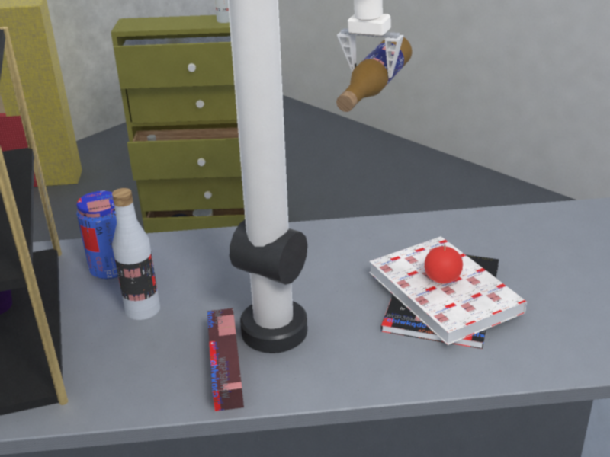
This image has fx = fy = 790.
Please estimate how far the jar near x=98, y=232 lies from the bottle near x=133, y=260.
Close to 15 centimetres.

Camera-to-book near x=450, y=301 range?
Roughly 129 centimetres from the viewpoint.

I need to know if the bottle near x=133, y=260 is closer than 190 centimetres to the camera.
Yes.

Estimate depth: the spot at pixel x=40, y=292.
It's roughly 139 centimetres from the lens.

